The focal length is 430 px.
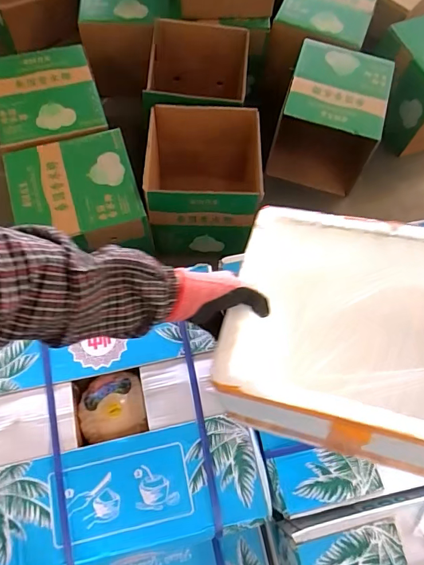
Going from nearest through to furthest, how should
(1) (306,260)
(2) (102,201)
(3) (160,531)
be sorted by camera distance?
1. (1) (306,260)
2. (3) (160,531)
3. (2) (102,201)

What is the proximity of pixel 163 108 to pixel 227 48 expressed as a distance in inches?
13.72

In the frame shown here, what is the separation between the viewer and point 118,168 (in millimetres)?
1036

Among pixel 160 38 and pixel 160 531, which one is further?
pixel 160 38

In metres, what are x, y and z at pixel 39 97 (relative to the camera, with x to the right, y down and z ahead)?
(-0.437, -0.467, 1.091)

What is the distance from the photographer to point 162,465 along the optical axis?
692mm

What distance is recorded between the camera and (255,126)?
1.150m

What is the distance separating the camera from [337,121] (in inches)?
44.60

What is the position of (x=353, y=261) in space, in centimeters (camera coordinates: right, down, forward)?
(18.5, -2.8, 56.7)

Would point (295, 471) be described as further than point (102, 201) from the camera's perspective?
No

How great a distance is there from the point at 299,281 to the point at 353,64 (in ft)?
3.086

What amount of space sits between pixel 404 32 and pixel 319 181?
489mm

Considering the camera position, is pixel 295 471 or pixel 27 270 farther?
pixel 295 471

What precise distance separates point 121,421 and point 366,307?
1.501 ft

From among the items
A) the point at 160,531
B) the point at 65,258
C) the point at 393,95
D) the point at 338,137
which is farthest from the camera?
the point at 393,95

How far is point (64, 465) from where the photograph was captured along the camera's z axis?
0.686 metres

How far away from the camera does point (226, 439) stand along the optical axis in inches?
27.55

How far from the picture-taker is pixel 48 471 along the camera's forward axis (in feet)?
2.241

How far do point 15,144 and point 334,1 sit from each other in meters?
1.004

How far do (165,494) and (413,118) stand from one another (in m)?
1.261

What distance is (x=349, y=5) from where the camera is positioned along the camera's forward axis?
1261 millimetres

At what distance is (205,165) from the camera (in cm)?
130.2

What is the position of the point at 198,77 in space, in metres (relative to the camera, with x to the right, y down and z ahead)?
(-0.044, -0.670, 1.412)
